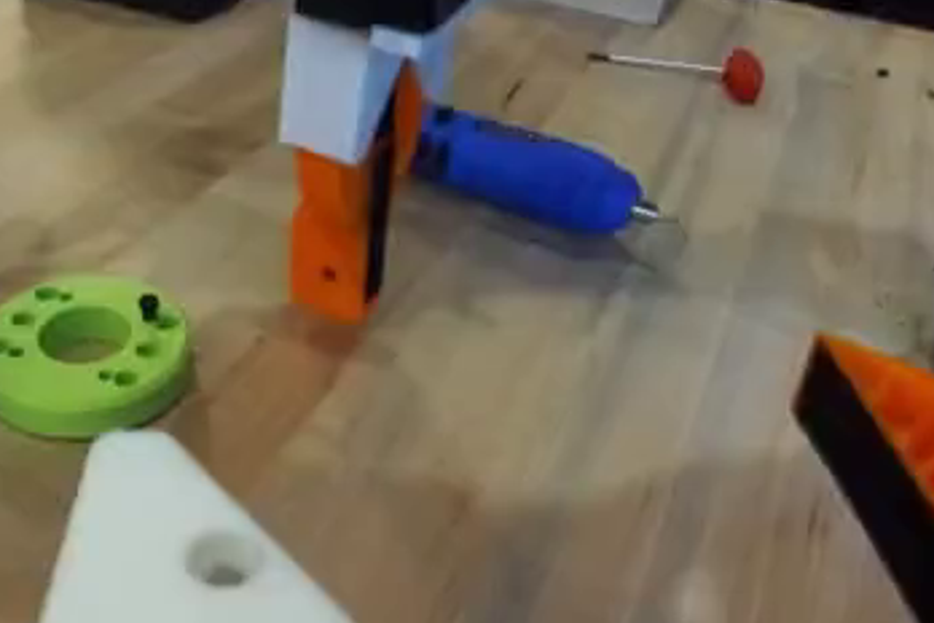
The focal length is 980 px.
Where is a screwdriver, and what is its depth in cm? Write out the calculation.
Position in the image: (546, 178)
Endpoints: (528, 216), (551, 138)
Span in pixels = √((551 - 528)² + (216 - 138)²) = 81 px
Actual span ≈ 4.3 cm
Depth = focal length × actual span / span in pixels = 980 × 4.3 / 81 = 52.0 cm
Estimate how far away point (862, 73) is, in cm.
75.5
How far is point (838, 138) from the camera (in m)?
0.66
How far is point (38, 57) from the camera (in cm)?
67.1
